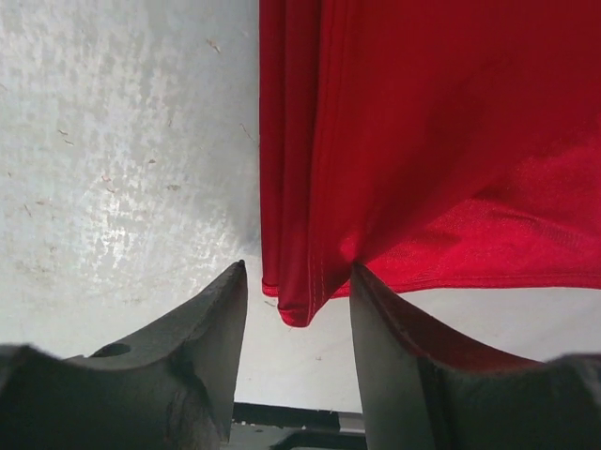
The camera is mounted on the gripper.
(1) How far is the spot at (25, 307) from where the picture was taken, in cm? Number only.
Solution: 17
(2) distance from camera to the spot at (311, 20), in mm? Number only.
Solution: 95
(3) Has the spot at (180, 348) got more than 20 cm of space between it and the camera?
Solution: no
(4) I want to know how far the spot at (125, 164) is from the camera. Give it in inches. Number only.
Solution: 5
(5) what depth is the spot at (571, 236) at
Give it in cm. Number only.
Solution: 16
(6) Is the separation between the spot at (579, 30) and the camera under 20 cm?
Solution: yes
